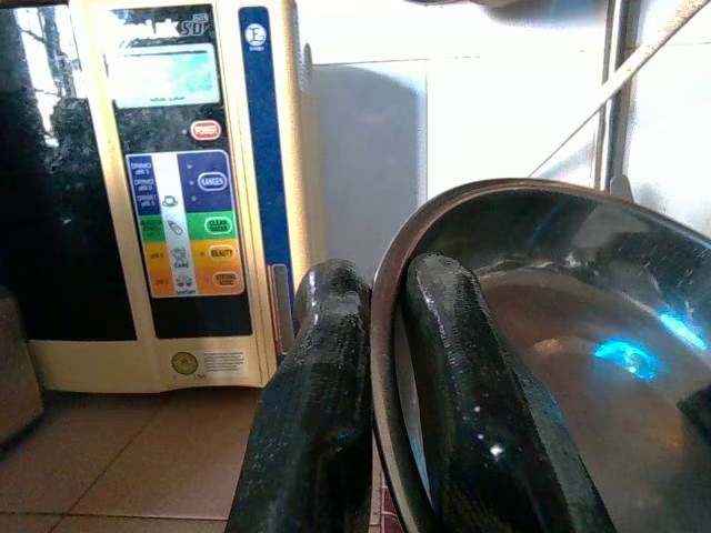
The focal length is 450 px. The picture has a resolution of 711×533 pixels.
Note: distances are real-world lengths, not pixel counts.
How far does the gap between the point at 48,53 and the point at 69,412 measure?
0.257 metres

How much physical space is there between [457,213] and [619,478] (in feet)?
0.288

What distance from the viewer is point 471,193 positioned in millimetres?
139

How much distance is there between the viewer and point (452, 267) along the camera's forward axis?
8.9cm

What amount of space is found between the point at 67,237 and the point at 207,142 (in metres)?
0.120

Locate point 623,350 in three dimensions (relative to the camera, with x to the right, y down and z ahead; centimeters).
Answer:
(9.7, 3.1, 16.4)

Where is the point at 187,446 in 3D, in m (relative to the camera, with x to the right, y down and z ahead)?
(-0.118, 0.124, 0.307)

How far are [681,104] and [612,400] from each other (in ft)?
1.374

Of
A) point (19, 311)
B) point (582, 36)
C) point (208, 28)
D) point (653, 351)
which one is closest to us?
point (653, 351)

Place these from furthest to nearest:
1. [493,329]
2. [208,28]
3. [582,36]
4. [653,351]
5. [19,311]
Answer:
[582,36] → [19,311] → [208,28] → [653,351] → [493,329]

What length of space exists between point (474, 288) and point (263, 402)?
0.139 feet

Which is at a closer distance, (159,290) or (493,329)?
(493,329)

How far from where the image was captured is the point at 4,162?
298mm

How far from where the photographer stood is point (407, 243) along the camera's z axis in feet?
0.363

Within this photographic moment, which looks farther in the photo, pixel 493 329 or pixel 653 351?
pixel 653 351

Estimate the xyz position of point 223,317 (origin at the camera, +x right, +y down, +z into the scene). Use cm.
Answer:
(-9.6, 3.6, 32.0)

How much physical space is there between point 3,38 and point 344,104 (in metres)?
0.268

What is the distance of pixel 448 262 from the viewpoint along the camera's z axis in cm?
9.1

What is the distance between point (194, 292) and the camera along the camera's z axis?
0.315 m

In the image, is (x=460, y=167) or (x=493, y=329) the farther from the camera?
(x=460, y=167)

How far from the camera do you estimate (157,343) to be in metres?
0.324

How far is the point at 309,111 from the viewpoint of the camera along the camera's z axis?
0.329 m

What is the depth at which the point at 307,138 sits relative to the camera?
1.031ft
